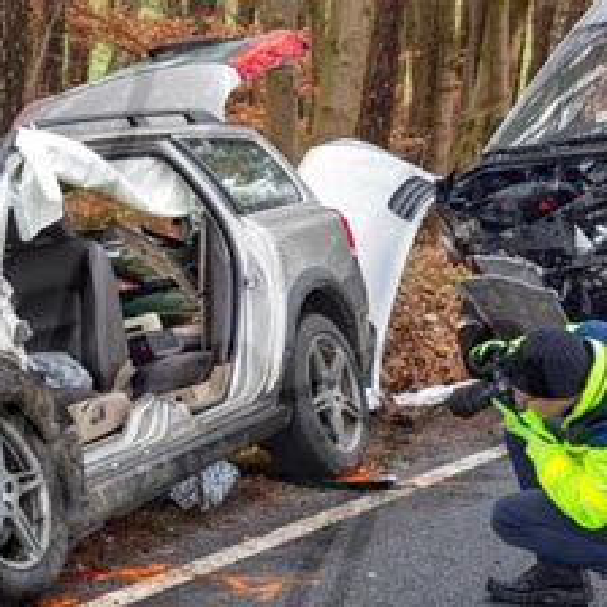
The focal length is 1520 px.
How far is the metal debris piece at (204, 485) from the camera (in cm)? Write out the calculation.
Edge pixels: (176, 506), (239, 471)
Actual size: about 32.6 cm
Size in pixels = sqrt((239 - 176)^2 + (506 - 471)^2) = 72 px
Distance = focal length * actual size / size in pixels = 1520 * 32.6 / 72 = 688.2 cm
